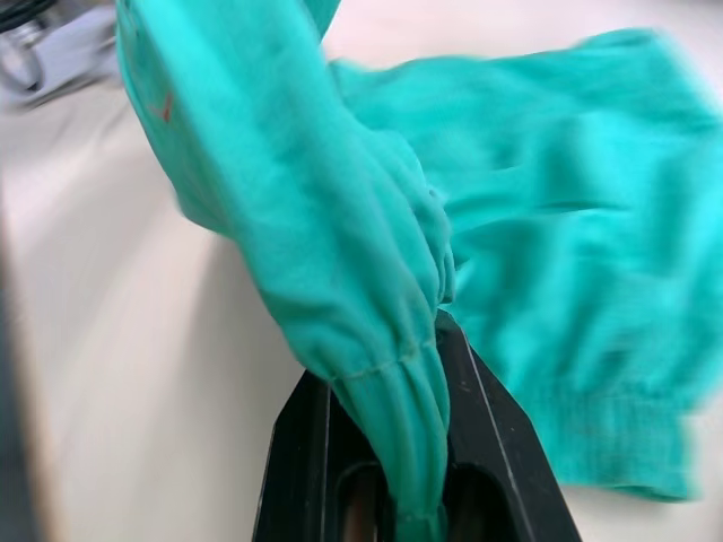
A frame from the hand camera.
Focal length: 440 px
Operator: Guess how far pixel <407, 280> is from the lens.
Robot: 0.061 meters
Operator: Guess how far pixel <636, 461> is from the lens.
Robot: 0.123 meters
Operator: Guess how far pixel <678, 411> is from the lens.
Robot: 0.130 meters
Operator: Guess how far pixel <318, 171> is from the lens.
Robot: 0.062 meters
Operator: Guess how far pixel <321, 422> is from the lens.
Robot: 0.060 meters
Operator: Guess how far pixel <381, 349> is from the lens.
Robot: 0.059 meters
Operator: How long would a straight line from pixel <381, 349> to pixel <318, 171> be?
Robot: 0.026 meters
